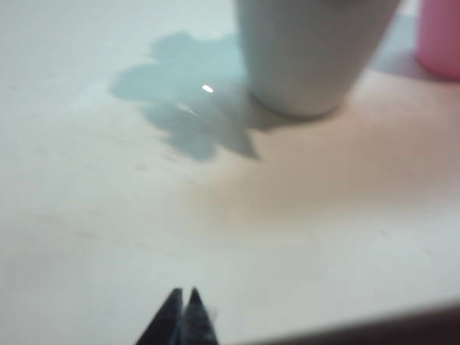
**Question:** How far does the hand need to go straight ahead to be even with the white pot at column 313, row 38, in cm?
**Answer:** around 17.1 centimeters

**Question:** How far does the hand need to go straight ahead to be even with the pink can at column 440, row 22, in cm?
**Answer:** around 26.8 centimeters

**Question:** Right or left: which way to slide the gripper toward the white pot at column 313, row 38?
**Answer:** right

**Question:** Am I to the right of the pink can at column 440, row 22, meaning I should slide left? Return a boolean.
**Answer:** false

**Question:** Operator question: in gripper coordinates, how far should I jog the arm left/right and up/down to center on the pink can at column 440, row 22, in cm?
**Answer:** right by 20.1 centimeters / up by 3.7 centimeters

